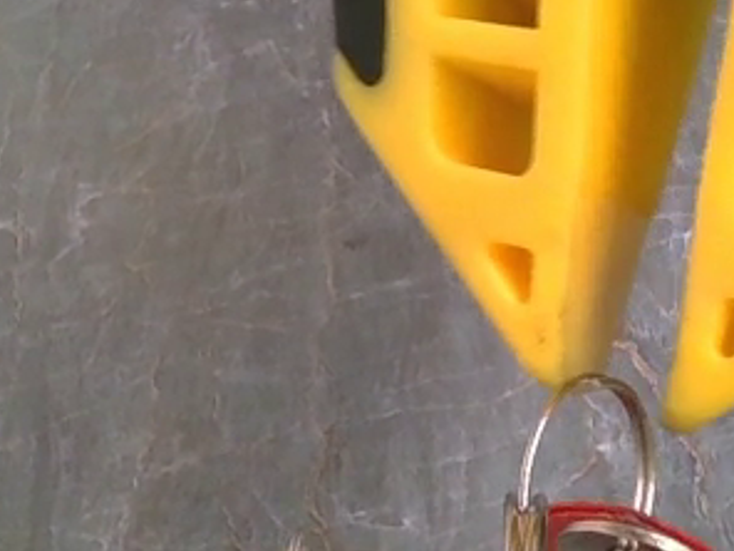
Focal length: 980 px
Measured from the camera, the spot at pixel 1,393 is 12.9 inches away.
Along the camera's viewing axis, the spot at pixel 551,470 is 10.6 inches out.
The distance separating the spot at pixel 231,438 and the spot at pixel 58,549 is roughly 2.3 inches.
The spot at pixel 641,83 sits 3.8 inches from the camera.
Measured from the camera, the spot at pixel 613,197 is 3.7 inches away.
